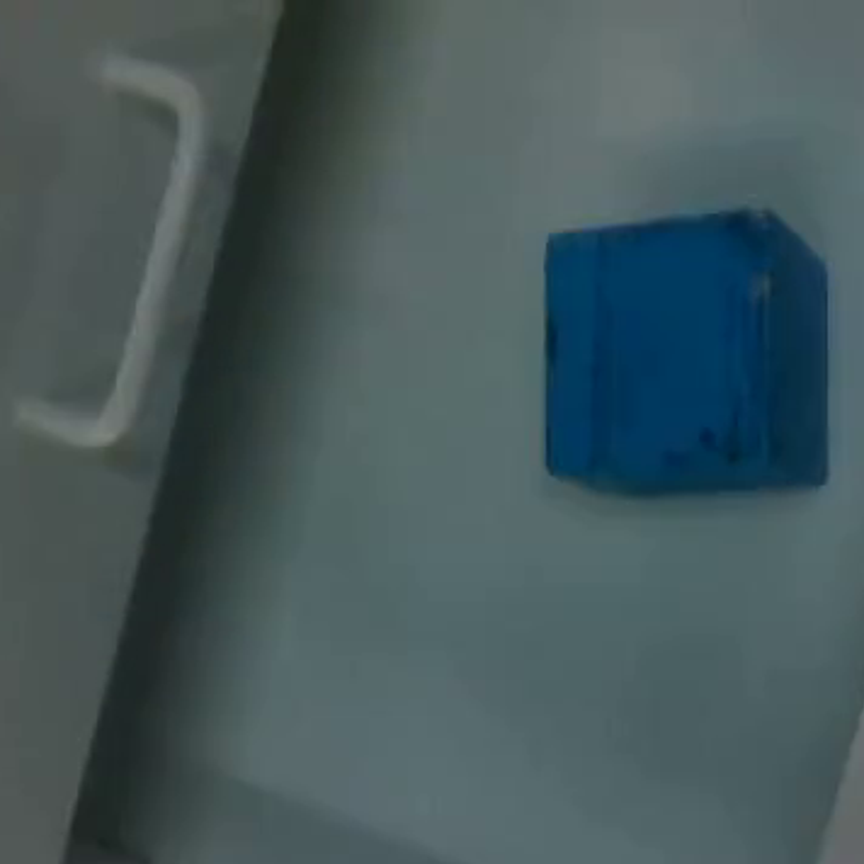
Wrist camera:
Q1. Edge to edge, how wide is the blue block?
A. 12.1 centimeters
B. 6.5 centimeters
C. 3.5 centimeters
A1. B

